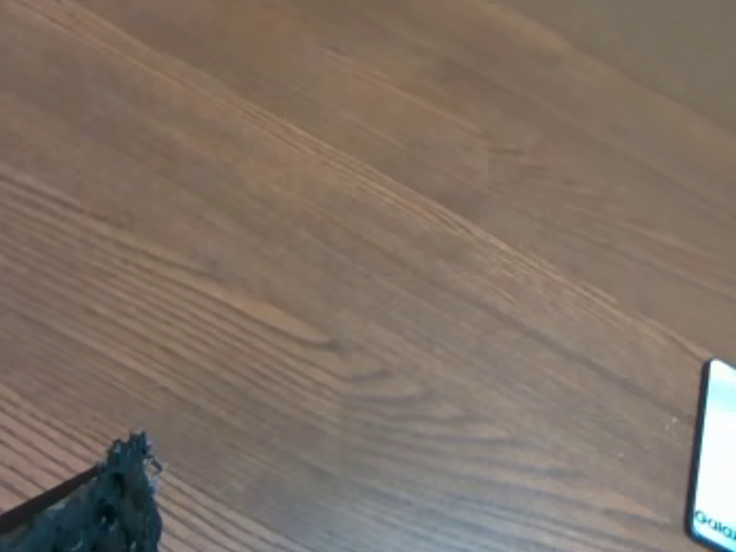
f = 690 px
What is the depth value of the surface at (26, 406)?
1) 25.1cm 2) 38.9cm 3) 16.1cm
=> 2)
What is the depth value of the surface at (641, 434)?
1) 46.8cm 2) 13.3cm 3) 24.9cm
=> 1)
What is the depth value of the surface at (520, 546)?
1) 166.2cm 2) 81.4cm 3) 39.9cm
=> 3)
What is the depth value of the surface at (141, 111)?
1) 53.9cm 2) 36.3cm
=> 1)
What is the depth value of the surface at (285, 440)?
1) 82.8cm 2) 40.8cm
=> 2)
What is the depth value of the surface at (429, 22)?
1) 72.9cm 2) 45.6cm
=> 1)
